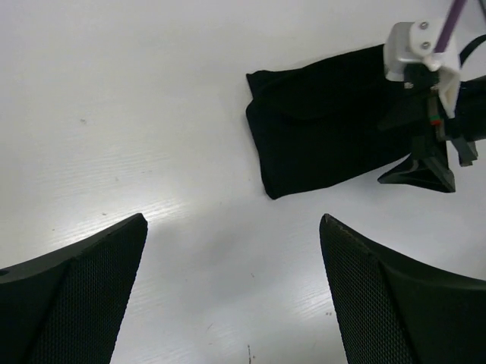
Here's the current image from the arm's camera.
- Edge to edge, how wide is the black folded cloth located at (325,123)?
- 196 mm.
